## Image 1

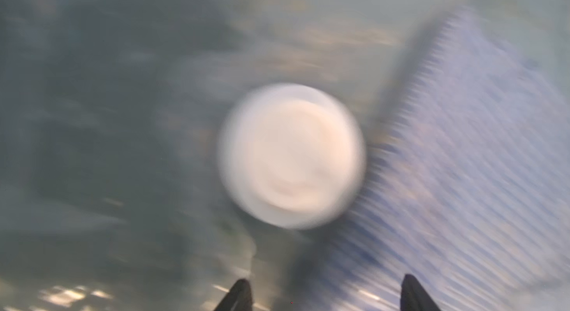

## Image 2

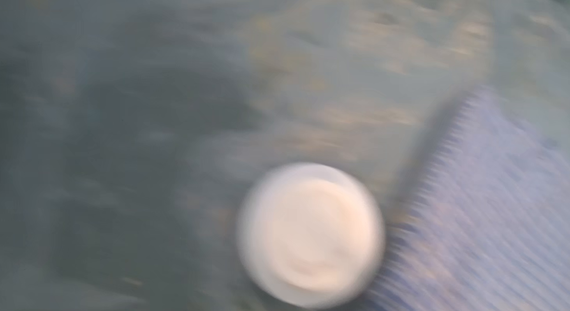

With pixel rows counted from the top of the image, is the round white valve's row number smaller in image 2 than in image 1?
No
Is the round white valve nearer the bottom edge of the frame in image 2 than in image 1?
Yes
